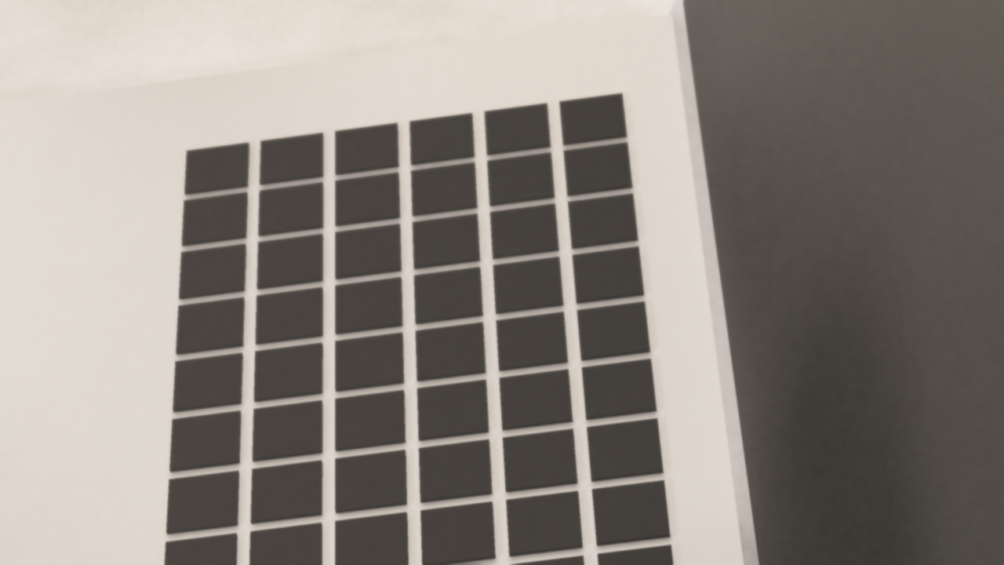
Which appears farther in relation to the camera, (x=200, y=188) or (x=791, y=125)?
(x=200, y=188)

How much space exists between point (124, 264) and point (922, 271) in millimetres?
247

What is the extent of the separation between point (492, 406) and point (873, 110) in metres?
0.13

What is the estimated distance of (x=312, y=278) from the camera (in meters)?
0.74

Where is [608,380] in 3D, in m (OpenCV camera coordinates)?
(0.024, 0.022, 0.698)

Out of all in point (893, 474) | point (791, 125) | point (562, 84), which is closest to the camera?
point (893, 474)

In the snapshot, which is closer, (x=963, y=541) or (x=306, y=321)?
(x=963, y=541)

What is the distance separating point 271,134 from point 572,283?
0.329 ft

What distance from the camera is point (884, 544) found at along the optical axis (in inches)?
22.37

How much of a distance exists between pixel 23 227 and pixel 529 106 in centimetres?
13.0

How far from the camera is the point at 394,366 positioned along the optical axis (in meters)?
0.71

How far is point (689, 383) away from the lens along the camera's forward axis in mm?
695

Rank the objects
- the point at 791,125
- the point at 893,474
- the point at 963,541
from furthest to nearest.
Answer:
the point at 791,125, the point at 893,474, the point at 963,541

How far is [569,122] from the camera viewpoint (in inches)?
30.11

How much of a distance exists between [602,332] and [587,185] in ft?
0.17

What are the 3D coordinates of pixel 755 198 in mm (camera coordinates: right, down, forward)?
(57, -19, 688)

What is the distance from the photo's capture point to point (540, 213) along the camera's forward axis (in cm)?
74.2

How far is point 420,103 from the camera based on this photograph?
0.78m

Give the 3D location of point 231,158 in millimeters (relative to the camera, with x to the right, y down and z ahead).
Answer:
(-68, -31, 773)

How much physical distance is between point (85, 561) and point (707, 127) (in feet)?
0.60

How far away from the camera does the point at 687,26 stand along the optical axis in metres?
0.77

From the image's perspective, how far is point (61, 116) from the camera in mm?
796
